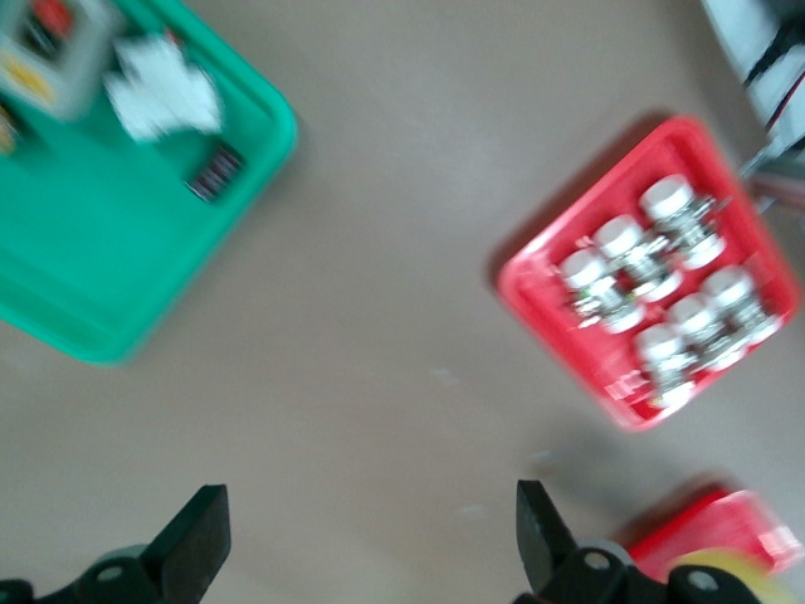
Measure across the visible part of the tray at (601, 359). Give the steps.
Physical span ≈ 27.1 cm
Opposite edges: (565, 366), (749, 200)
Span in the image = sqrt((749 - 565)^2 + (366 - 200)^2) = 248 px
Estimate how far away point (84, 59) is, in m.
0.369
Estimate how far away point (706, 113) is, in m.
0.507
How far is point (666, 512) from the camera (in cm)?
77.6
